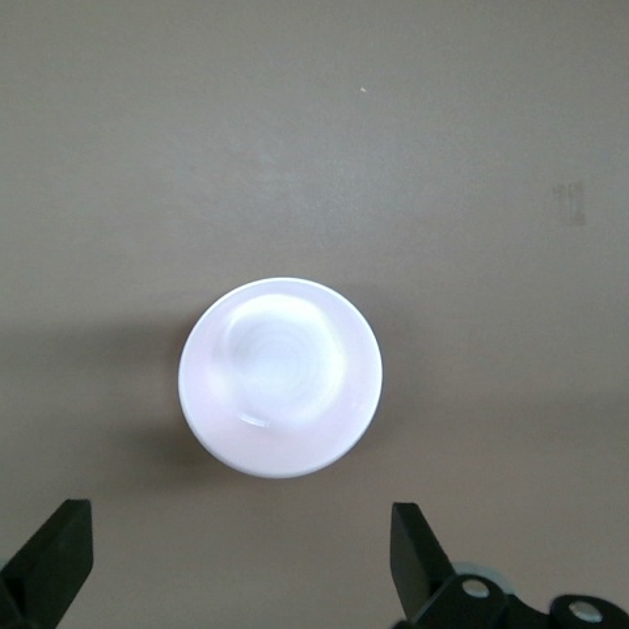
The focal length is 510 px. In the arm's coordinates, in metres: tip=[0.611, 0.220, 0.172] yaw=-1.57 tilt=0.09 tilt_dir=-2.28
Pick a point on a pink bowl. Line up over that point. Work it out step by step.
Pink bowl: at (282, 378)
Where the gripper would land: (241, 377)
Error right in the picture ≈ 0.027 m
Error up in the picture ≈ -0.001 m
Picture right, in the arm's axes = (cos(yaw), sin(yaw)) = (cos(-1.57), sin(-1.57)) = (0.001, -1.000)
Picture up, in the arm's axes = (-sin(yaw), cos(yaw)) = (1.000, 0.001)
Move = error right × picture right + error up × picture up = 0.027 × (0.001, -1.000) + (-0.001) × (1.000, 0.001) = (-0.001, -0.027) m
Goal = tip + move = (0.611, 0.220) + (-0.001, -0.027) = (0.610, 0.193) m
Distance to move = √((-0.001)² + (-0.027)²) = 0.027 m
Already lined up (within 0.02 m)? 0.027 ≥ 0.02, so no
